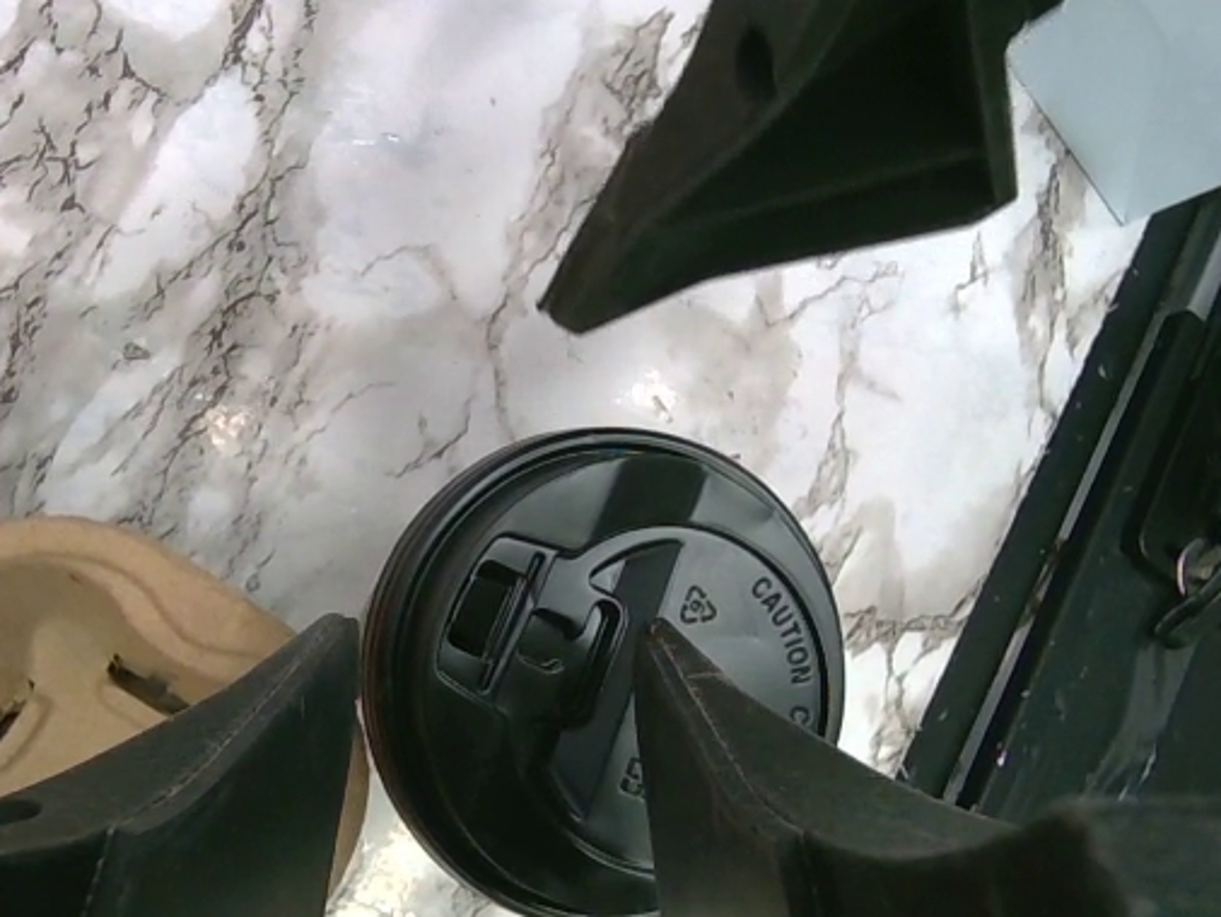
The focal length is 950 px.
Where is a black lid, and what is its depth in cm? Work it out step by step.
Location: (524, 582)
Edge pixels: (418, 839), (762, 486)
Apparent size = sqrt((762 - 418)^2 + (839 - 486)^2) = 493 px
Physical size ≈ 8.3 cm
Depth = focal length * physical size / apparent size = 950 * 8.3 / 493 = 16.0 cm
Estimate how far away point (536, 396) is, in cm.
29.2
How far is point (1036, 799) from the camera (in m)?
0.343
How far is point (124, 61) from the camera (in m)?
0.260
